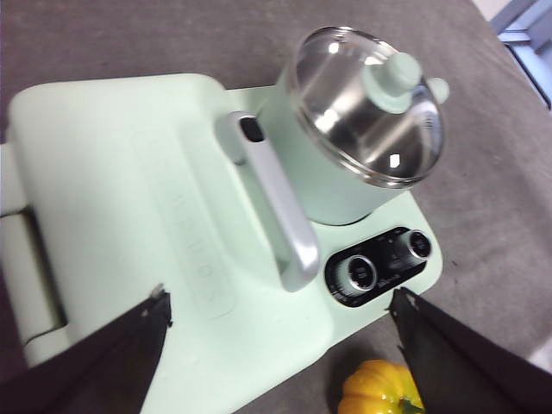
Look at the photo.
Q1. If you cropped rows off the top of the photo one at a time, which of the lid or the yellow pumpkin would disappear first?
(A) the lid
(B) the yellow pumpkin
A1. (A) the lid

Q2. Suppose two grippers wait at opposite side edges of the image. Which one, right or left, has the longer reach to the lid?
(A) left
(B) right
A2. (A) left

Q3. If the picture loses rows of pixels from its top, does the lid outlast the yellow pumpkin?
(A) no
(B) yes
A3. (A) no

